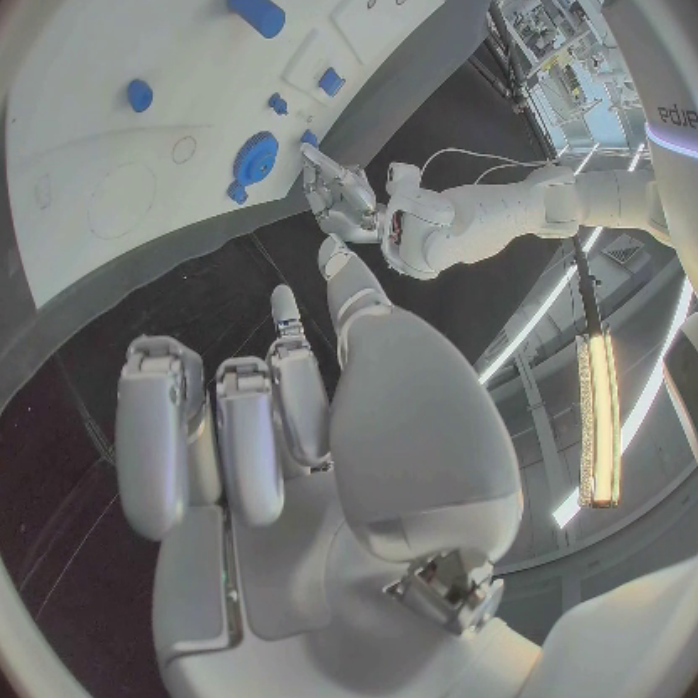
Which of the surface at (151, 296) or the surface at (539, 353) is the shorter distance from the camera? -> the surface at (151, 296)
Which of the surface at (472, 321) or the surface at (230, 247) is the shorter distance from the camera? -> the surface at (230, 247)
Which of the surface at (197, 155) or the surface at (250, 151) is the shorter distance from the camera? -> the surface at (197, 155)
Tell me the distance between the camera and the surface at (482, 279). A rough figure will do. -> ~1108 mm
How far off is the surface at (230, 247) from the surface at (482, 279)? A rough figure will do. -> ~1227 mm
